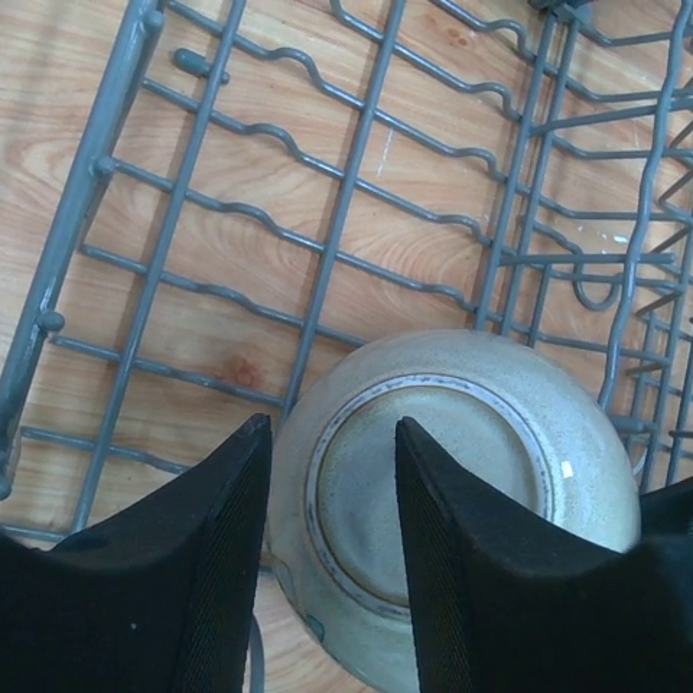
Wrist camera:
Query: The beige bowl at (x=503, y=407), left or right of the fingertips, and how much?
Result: right by 0.041 m
